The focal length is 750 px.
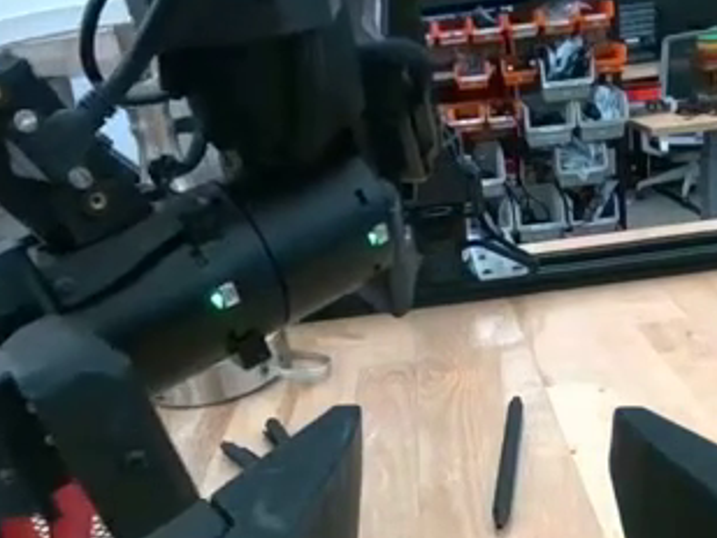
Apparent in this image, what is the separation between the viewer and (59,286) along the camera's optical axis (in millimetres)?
213

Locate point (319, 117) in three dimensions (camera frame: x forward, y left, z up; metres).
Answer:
(0.233, 0.012, 0.046)

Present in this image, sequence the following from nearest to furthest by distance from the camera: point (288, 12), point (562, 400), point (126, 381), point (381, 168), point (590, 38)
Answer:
point (126, 381), point (288, 12), point (381, 168), point (562, 400), point (590, 38)

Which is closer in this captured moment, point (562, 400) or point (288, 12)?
point (288, 12)

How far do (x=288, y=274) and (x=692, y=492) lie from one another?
174 millimetres

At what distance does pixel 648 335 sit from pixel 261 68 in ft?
1.508

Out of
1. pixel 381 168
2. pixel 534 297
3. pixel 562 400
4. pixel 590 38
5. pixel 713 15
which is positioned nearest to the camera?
pixel 381 168

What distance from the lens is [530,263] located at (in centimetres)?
73.7

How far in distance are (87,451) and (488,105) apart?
7.126 feet

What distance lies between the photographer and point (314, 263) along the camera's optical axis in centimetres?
24.3

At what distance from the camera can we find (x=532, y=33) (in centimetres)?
212.1

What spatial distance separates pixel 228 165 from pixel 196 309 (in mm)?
49

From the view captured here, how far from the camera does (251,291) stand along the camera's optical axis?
0.234 m

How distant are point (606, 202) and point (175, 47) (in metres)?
2.224

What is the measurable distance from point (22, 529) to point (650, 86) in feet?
9.020

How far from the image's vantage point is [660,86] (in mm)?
2605

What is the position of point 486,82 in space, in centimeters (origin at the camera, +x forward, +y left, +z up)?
(218.6, -37.2, 53.9)

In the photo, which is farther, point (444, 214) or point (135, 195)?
point (444, 214)

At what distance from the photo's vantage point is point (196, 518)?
0.071 meters

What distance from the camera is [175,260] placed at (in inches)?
8.91

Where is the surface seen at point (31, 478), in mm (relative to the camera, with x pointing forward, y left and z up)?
(196, 83, -54)

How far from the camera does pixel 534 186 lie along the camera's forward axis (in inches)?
90.02

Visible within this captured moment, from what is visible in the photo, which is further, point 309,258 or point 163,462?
point 309,258
